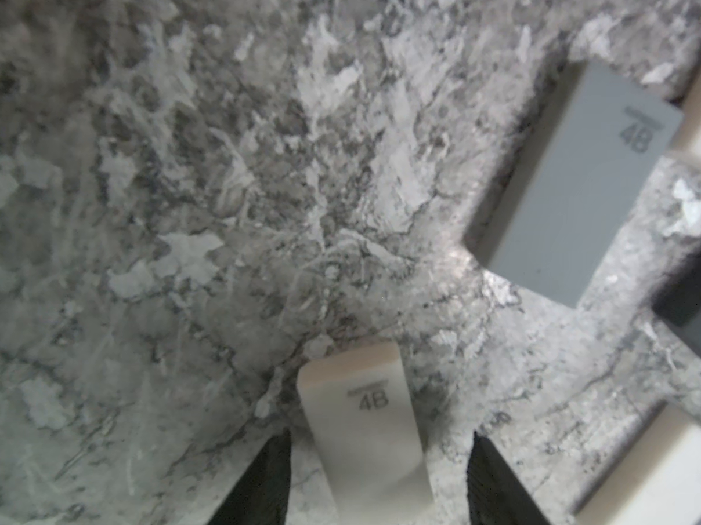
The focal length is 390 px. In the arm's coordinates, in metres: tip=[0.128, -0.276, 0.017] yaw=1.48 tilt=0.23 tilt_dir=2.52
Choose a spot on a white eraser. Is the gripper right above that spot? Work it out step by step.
White eraser: pixel (682, 463)
Spot straight below the gripper: (372, 455)
Offset right in the image ~ 0.082 m
Offset up in the image ~ -0.010 m
Image right, in the arm's axes = (cos(yaw), sin(yaw)) = (cos(1.48), sin(1.48)) = (0.091, 0.996)
Image up, in the arm's axes = (-sin(yaw), cos(yaw)) = (-0.996, 0.091)
Move = offset right * image right + offset up * image up = 0.082 * (0.091, 0.996) + (-0.010) * (-0.996, 0.091) = (0.017, 0.081) m
Goal = tip + move = (0.128, -0.276) + (0.017, 0.081) = (0.145, -0.195) m
Length of the move = sqrt(0.017**2 + 0.081**2) = 0.083 m
Lined up (within 0.02 m)? 0.083 >= 0.02, so no
